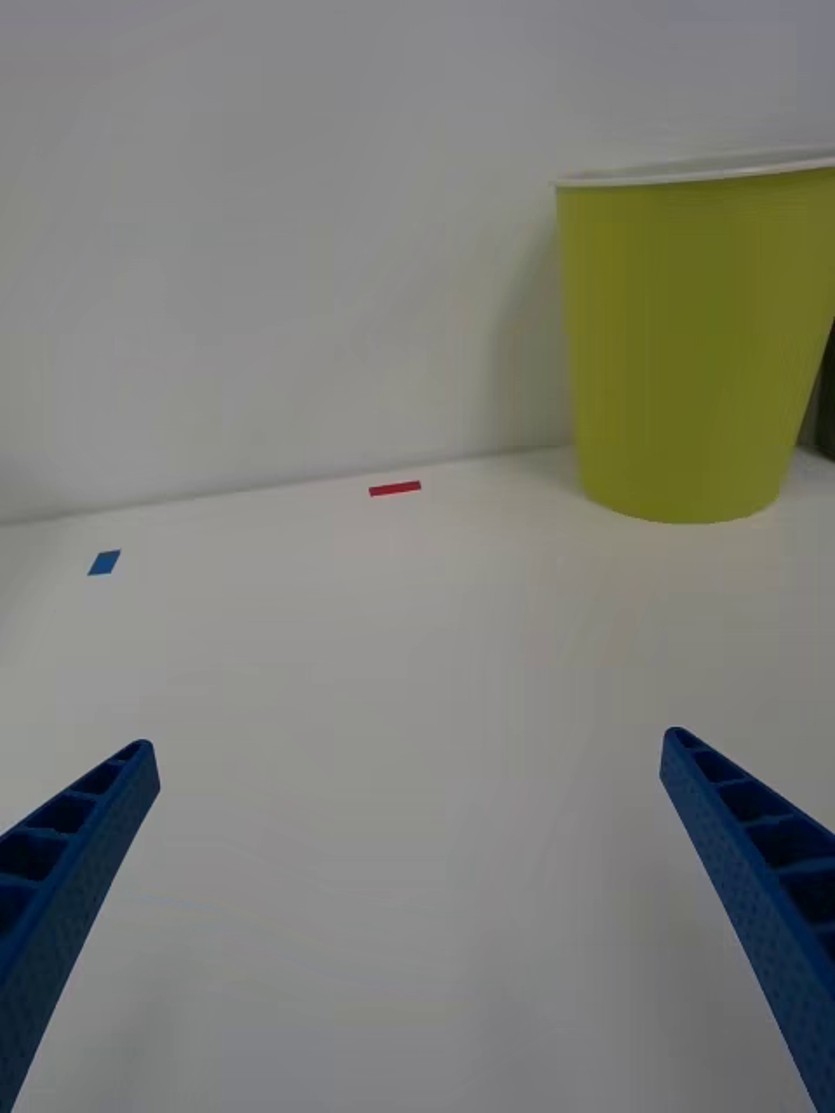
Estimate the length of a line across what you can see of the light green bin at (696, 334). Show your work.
Physical size ~ 28.1 cm
Opposite edges: (694, 162), (719, 519)
Size in the image = sqrt((719 - 694)**2 + (519 - 162)**2) = 358 px
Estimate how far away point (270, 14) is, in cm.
45.4
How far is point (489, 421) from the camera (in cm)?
63.2
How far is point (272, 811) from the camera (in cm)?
30.6
